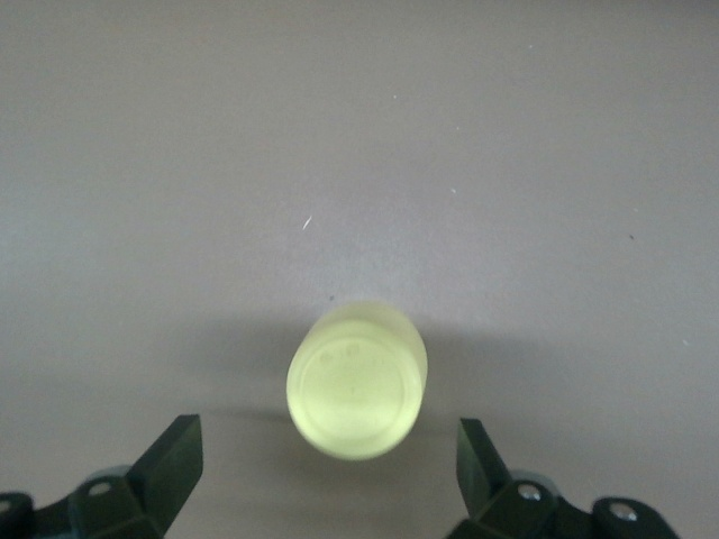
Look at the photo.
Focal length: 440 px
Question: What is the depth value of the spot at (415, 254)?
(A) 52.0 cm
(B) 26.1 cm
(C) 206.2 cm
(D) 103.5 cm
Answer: (B)

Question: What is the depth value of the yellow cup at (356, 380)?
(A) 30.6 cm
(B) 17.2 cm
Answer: (B)

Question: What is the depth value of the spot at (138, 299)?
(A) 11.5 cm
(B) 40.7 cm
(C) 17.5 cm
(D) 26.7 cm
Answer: (D)

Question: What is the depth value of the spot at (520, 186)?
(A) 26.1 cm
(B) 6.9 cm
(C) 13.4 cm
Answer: (A)

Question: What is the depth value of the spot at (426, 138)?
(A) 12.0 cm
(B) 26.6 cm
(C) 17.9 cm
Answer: (B)

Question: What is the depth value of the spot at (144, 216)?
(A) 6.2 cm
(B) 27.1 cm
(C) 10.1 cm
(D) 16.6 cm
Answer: (B)

